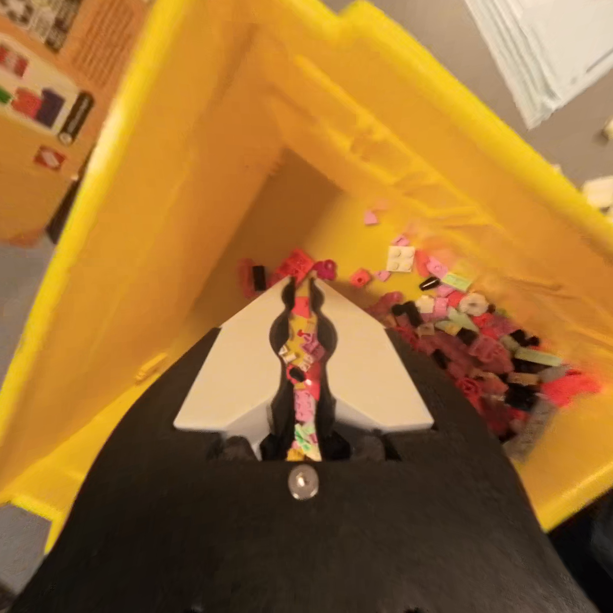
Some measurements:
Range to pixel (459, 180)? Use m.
0.08
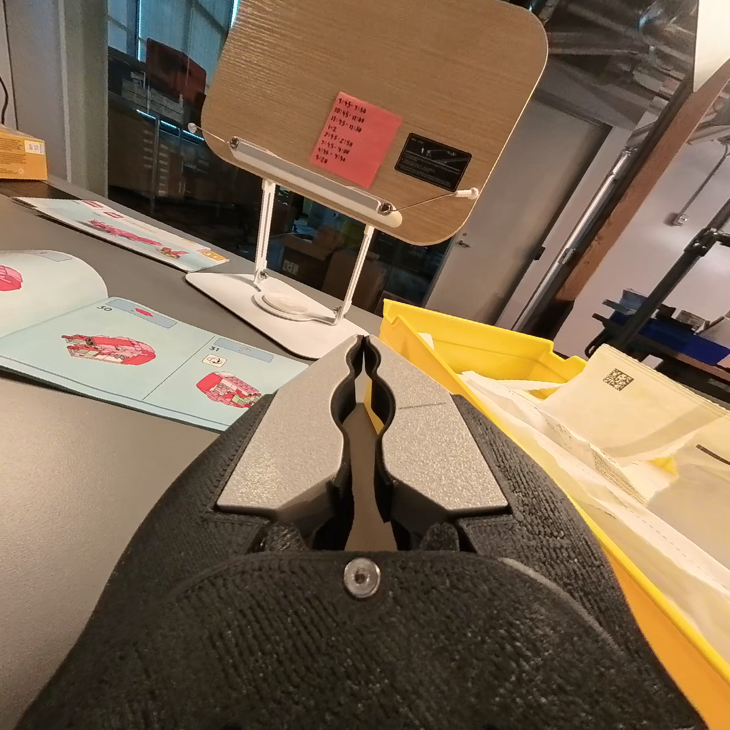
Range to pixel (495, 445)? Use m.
0.08
